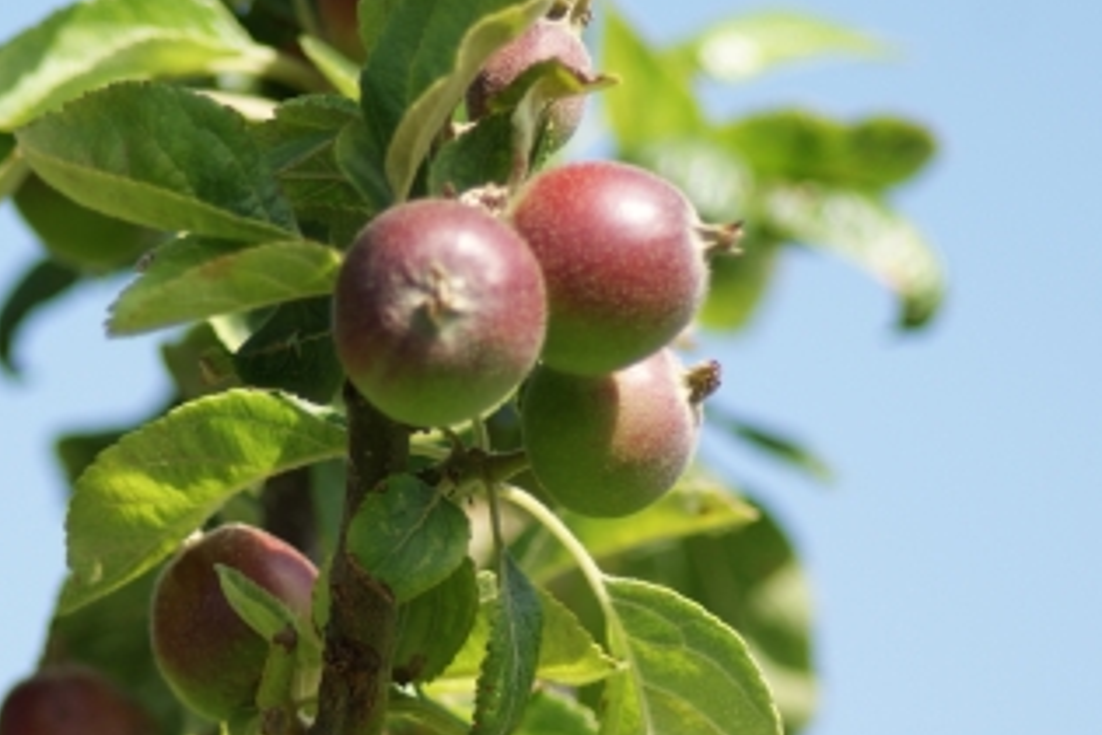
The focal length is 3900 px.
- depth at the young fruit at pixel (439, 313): 502 millimeters
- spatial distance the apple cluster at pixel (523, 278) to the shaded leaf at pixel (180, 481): 73 millimeters
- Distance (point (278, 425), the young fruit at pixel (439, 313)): 58 millimeters
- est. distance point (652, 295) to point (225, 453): 70 millimeters
